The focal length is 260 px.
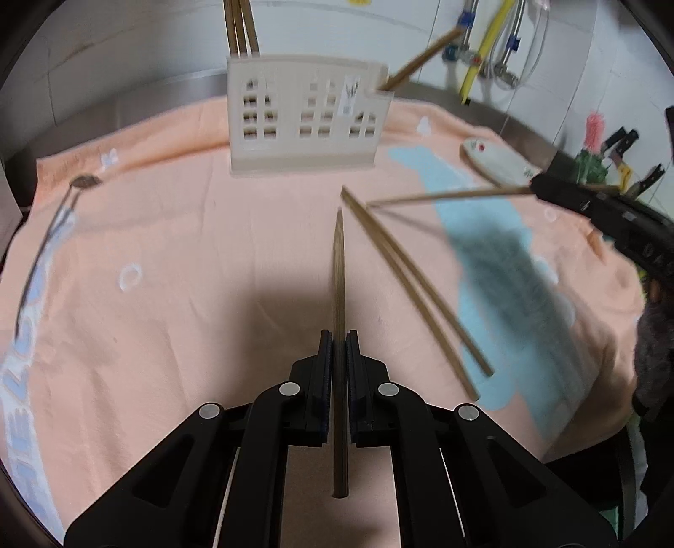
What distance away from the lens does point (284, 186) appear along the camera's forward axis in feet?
0.894

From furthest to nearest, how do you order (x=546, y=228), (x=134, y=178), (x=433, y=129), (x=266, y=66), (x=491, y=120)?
(x=491, y=120)
(x=433, y=129)
(x=546, y=228)
(x=134, y=178)
(x=266, y=66)

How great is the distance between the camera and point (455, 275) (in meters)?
0.228

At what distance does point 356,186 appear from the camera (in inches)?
11.62

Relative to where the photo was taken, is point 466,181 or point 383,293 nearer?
point 383,293

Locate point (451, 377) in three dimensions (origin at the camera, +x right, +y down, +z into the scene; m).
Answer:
(0.080, 0.076, 0.163)

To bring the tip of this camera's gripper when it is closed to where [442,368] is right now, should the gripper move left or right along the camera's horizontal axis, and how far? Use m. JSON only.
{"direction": "right", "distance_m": 0.075}

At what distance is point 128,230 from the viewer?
0.633ft

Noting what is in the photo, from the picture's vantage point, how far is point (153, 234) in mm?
198

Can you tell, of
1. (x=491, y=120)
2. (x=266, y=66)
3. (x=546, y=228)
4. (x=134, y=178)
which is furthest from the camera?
(x=491, y=120)

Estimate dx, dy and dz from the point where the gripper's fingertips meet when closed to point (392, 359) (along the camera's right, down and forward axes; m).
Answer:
(0.036, 0.025, 0.037)

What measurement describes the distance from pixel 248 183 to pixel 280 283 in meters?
0.143

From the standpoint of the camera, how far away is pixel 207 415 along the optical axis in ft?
0.193

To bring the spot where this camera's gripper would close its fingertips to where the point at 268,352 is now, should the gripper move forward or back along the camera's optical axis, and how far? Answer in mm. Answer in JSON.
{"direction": "forward", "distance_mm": 26}

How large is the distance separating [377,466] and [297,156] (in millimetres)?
306

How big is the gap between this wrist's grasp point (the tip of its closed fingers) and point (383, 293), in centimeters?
8.1

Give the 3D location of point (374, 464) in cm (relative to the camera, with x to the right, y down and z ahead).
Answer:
(2.1, 11.3, 12.1)

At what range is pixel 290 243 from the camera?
0.219 metres

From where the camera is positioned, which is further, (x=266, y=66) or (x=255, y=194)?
(x=255, y=194)

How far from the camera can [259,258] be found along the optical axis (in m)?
0.204

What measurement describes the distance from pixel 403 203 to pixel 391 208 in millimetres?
22

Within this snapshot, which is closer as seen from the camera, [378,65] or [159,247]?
[159,247]

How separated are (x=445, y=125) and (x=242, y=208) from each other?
443 mm

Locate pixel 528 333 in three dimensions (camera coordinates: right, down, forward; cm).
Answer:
(18.2, 5.9, 19.7)

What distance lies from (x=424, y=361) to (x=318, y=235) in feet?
0.457

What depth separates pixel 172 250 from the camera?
0.192 m

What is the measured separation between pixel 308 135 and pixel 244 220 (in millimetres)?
125
